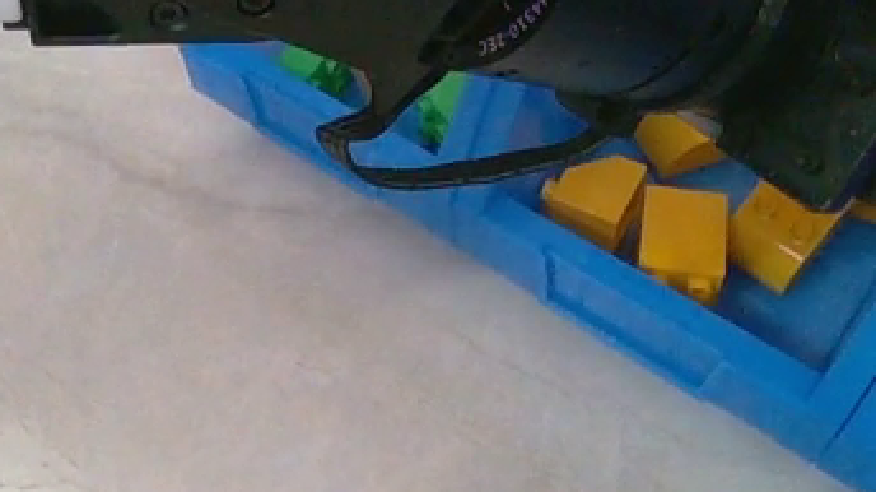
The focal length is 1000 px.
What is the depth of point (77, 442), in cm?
40.2
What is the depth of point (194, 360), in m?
0.42
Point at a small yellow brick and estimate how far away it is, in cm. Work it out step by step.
Location: (688, 223)
Opposite edges: (640, 240), (726, 250)
Size in the image = √((726 − 640)² + (250 − 240)²) = 87 px
Real size ≈ 3.2 cm
Distance = focal length × real size ÷ size in the image = 1000 × 3.2 ÷ 87 = 36.8 cm
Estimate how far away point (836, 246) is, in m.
0.41
